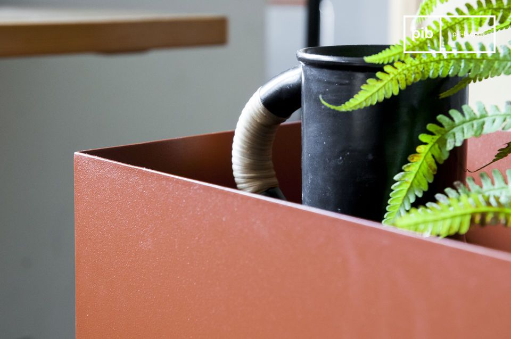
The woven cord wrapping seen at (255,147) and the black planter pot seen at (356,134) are 5.3 in apart.
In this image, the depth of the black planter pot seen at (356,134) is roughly 23.8 in.
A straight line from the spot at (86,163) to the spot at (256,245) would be 6.4 in long.
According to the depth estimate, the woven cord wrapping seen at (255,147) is 28.5 in from the camera.
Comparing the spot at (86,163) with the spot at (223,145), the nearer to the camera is the spot at (86,163).
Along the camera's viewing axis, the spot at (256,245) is 21.7 in out.
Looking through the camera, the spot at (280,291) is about 21.4 in away.
